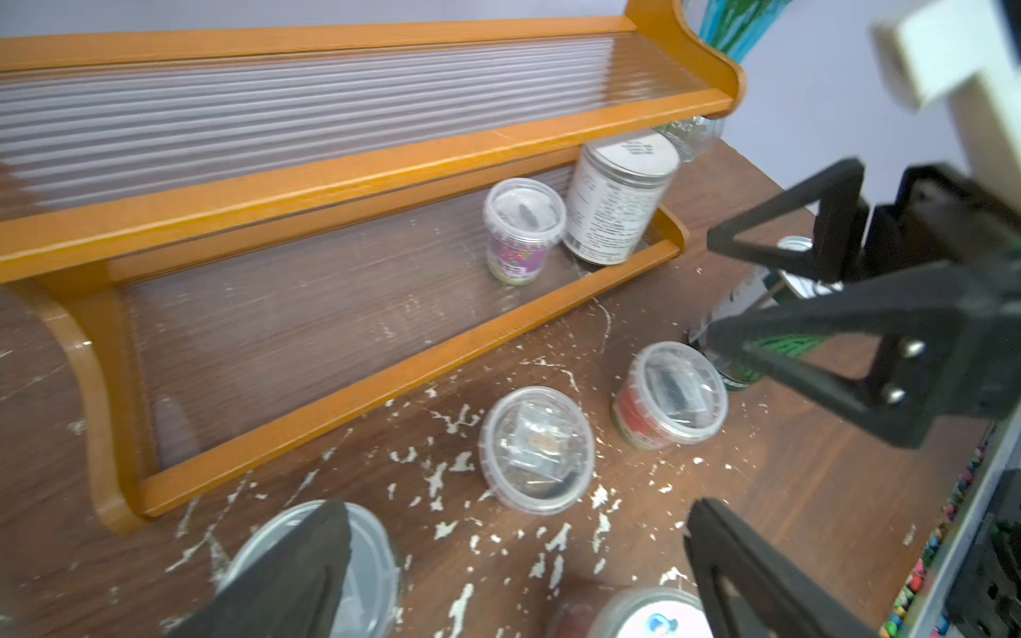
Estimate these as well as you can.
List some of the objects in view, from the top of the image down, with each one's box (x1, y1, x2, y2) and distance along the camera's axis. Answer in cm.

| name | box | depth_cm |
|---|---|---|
| wooden shelf rack | [0, 0, 744, 532] | 15.2 |
| white tin can | [564, 129, 680, 265] | 29.6 |
| clear plastic container | [483, 178, 566, 285] | 29.7 |
| clear plastic container | [612, 342, 729, 450] | 25.6 |
| clear plastic container | [479, 387, 595, 515] | 21.7 |
| clear plastic container | [217, 500, 401, 638] | 16.6 |

